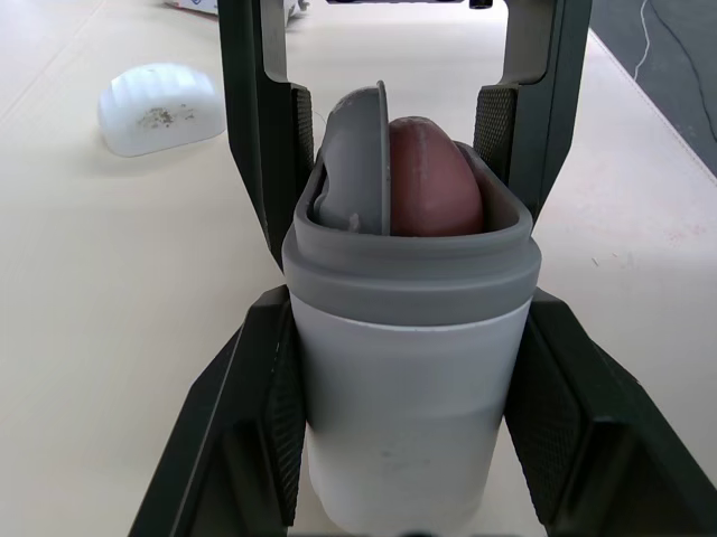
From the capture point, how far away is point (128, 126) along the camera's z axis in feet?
0.710

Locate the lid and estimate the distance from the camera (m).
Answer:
(158, 106), 0.216 m

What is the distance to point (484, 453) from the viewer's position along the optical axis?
8.3 cm

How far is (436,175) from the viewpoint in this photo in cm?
7.4

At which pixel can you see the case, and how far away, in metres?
[409, 437], 0.073 metres

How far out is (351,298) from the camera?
0.063 m

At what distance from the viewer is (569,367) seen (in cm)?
6.4

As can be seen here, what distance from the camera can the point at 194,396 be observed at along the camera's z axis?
6.4 centimetres

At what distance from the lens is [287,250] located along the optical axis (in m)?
0.071

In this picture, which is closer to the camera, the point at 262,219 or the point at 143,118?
the point at 262,219

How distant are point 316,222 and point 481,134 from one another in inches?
2.15

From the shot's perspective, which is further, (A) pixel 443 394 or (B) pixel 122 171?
(B) pixel 122 171

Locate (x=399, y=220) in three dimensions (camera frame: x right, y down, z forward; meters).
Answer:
(0.006, -0.008, 0.073)

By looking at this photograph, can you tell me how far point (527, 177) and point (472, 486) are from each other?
0.064m

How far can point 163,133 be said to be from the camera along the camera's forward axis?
0.222 metres

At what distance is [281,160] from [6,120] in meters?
0.243

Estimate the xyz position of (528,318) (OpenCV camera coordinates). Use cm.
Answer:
(2.8, 0.9, 7.4)

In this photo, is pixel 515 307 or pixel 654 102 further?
pixel 654 102

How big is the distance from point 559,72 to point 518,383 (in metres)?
0.062

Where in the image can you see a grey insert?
[359,157]
